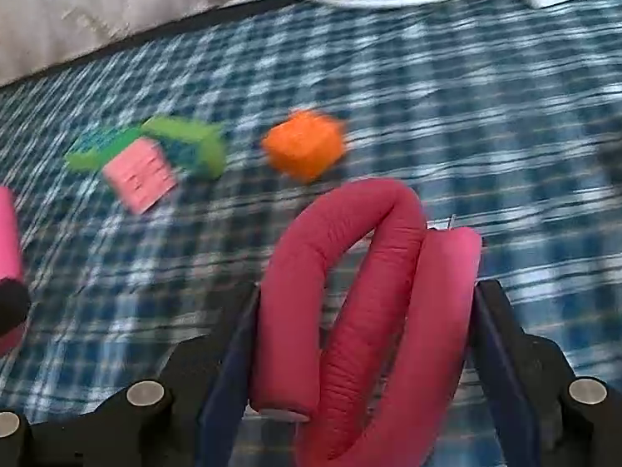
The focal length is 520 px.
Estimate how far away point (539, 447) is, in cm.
6.7
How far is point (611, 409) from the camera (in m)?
0.070
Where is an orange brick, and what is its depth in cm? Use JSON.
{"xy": [300, 147], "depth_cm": 26.6}
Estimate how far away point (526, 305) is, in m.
0.188
